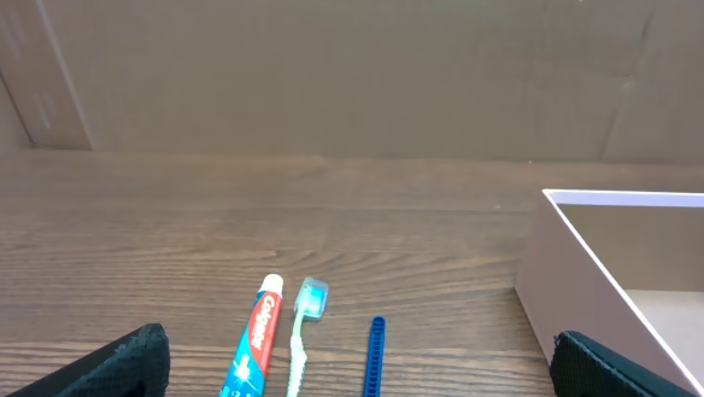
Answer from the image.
What's the along-axis gap between the gripper tips and the container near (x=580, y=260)? A rough figure will do.
6 inches more.
Aligning with the toothpaste tube. Lateral correction? Vertical correction? A rough figure will do.
3 inches left and 6 inches down to line up with the toothpaste tube.
In the image seen by the wrist camera, must the arm shift upward or downward to aim at the razor?
Head down to aim at the razor.
how much further does the gripper need to advance to be level with the razor
A rough figure will do.
I'd say 5 inches.
Tell me whether the toothbrush sits left of the fingers.
Yes
How far does the TCP still need to travel forward to reach the level of the toothpaste tube? A rough figure will do.
5 inches forward.
What is the depth gap between the gripper fingertips and the toothbrush, along the approach direction only? A rough figure will do.
Looks like 6 inches.
Sideways distance, fingertips to the container? A rough figure will do.
Maybe 6 inches right.
